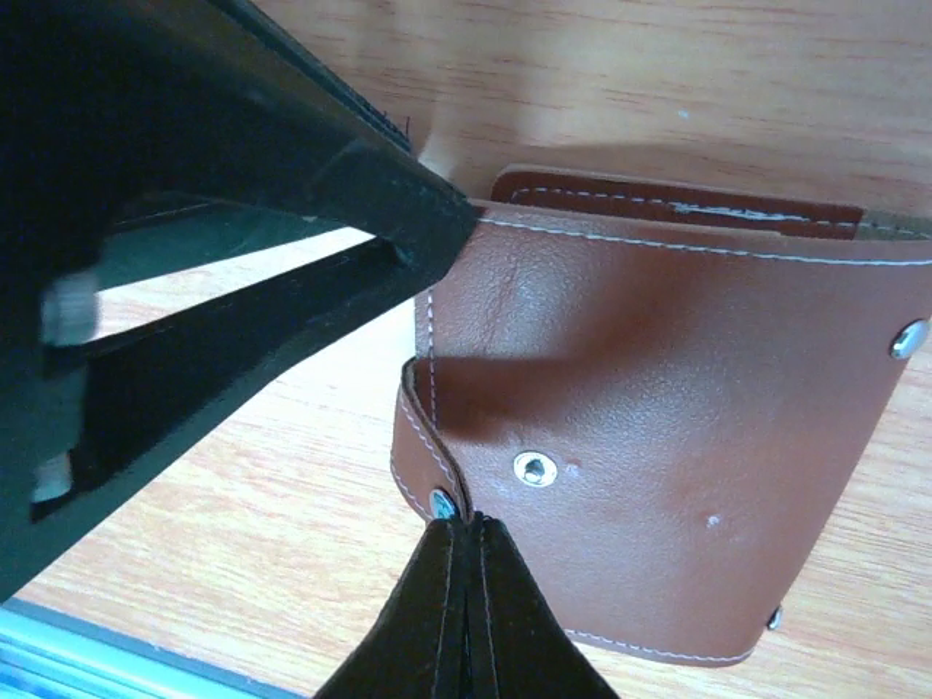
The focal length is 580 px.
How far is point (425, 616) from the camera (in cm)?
6.4
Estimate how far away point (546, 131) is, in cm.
9.4
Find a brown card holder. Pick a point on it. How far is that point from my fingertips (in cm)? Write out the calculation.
Where the fingertips would meet: pixel (465, 548), depth ≈ 9.5 cm
Brown card holder: pixel (651, 377), depth ≈ 9.6 cm
Forward = object depth - fingertip depth = 9.6 - 9.5 = 0.1 cm
Right of the fingertips ≈ 3.1 cm
Down from the fingertips ≈ -2.8 cm
Straight-line distance = √(forward² + right² + down²) = √(0.1² + 3.1² + (-2.8)²) = 4.2 cm
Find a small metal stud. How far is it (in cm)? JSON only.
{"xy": [535, 469], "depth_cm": 11.2}
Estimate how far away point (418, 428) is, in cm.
9.9
